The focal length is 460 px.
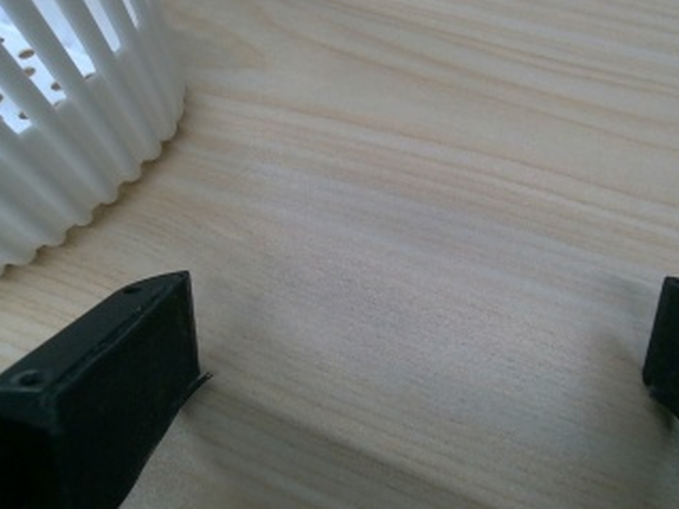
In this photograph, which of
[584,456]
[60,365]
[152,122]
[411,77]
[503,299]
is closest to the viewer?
[60,365]

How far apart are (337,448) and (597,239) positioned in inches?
4.13

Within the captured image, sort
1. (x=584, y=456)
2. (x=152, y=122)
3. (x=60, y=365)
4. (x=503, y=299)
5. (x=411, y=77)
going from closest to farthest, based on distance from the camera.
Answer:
(x=60, y=365), (x=584, y=456), (x=503, y=299), (x=152, y=122), (x=411, y=77)

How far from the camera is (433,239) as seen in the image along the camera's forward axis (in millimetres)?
153

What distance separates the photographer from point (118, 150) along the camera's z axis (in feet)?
0.515

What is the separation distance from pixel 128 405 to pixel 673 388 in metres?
0.100

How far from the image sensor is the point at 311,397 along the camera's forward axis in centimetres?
13.4

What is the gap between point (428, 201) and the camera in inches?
6.30

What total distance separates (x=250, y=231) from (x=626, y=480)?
0.438 ft

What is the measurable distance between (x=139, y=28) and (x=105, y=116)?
29mm

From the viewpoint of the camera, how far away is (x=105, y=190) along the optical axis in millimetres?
161

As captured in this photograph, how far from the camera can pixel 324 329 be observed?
0.470ft

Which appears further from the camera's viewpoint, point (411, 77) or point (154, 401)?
point (411, 77)

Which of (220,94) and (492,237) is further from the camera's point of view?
(220,94)

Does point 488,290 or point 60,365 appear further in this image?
point 488,290

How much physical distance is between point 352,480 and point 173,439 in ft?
0.163

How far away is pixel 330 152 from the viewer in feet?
0.573

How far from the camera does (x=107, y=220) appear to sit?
0.171m

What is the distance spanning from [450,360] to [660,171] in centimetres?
10.4

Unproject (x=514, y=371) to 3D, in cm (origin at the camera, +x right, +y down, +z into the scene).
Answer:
(5.1, 3.4, 13.0)

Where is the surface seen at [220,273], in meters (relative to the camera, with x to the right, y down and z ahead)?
(-0.039, 0.006, 0.156)

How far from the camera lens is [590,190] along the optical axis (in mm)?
155

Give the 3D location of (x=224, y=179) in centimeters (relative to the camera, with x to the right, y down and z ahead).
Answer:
(-4.2, -2.7, 17.4)
